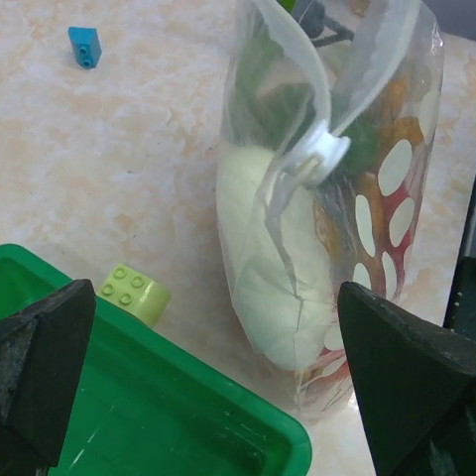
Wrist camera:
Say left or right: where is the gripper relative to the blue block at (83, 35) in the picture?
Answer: Right.
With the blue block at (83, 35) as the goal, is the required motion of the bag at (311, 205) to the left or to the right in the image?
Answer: Left.
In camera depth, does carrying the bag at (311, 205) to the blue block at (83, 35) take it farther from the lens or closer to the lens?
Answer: Farther.
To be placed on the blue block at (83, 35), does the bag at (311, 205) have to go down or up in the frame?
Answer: Up.
